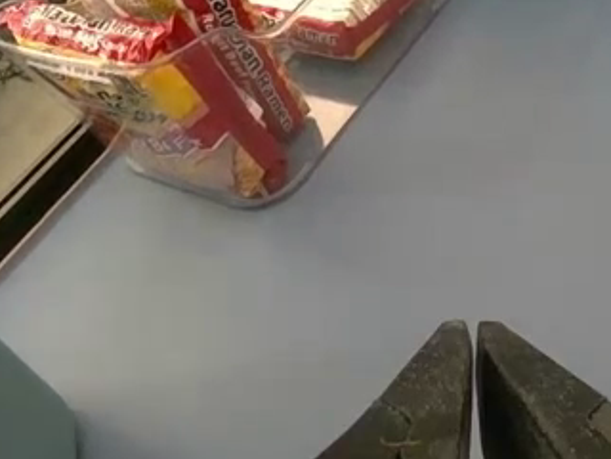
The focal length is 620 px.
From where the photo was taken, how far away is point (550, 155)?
0.294m

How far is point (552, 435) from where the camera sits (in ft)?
0.202

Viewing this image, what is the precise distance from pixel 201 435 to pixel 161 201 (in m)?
0.159

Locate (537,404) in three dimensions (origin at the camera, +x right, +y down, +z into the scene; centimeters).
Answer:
(2.7, 2.1, 6.9)

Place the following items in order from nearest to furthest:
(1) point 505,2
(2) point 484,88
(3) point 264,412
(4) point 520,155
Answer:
(3) point 264,412 → (4) point 520,155 → (2) point 484,88 → (1) point 505,2

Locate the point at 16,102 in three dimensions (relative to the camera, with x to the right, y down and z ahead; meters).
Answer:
(-1.038, -0.465, 2.487)

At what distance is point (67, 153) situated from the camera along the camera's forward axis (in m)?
0.433

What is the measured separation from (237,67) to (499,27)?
171 mm

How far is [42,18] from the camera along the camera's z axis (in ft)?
1.073

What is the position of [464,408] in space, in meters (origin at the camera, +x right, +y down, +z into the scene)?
(0.019, 0.021, 0.071)

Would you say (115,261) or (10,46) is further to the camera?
(115,261)

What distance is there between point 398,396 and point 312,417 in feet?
0.630

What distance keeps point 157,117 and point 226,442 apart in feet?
0.510

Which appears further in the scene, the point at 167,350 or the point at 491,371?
the point at 167,350

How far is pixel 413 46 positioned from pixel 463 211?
0.147m

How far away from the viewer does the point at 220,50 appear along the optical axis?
301mm

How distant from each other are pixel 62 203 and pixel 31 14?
0.427 feet

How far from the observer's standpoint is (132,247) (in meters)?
0.372

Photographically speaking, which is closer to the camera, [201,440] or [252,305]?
[201,440]

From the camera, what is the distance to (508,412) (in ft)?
0.249

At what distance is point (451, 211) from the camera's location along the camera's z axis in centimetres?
29.7

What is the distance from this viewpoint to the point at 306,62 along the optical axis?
415 millimetres

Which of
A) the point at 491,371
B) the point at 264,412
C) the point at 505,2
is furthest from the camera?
the point at 505,2
